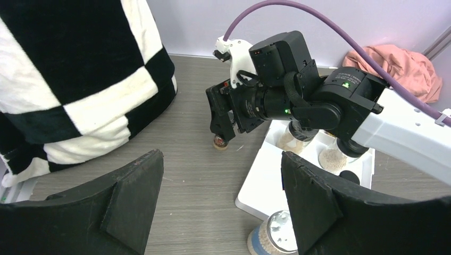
**Lateral offset, tool tip to the white tray near 260,200, in millimeters? Format: JSON Count right as positive.**
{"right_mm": 80}

**What's the forward offset of the white tray near 260,200 from the fingertips along the tool axis, in millimeters? Format: JSON**
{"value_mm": 120}

